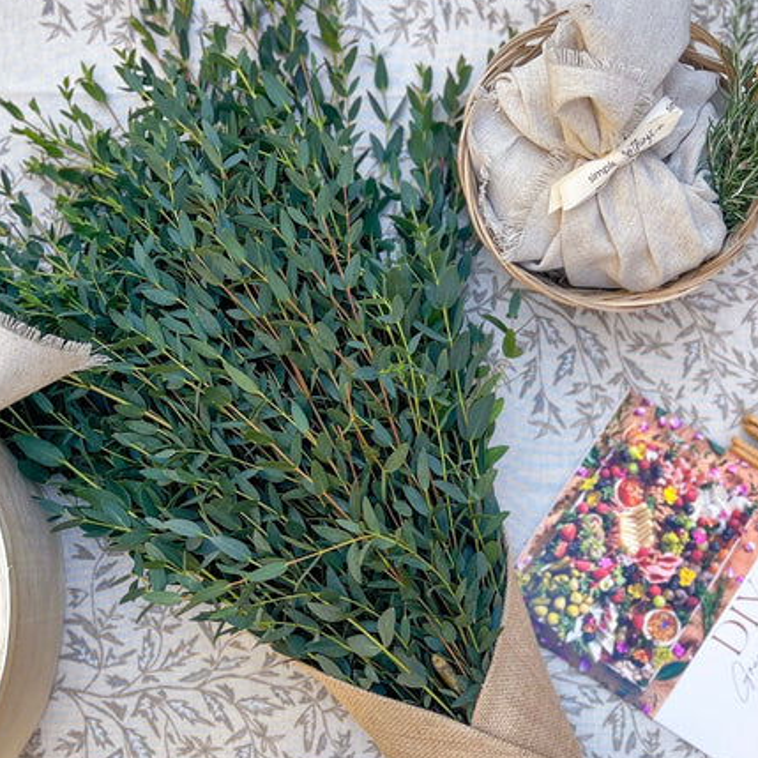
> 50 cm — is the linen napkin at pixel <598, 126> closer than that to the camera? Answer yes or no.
No
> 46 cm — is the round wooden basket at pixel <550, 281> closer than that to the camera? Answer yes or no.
No
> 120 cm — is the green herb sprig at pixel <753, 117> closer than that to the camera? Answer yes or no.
Yes
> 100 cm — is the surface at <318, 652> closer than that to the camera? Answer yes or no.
Yes
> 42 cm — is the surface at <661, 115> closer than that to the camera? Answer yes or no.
No
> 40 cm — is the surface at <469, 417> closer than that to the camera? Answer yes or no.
No
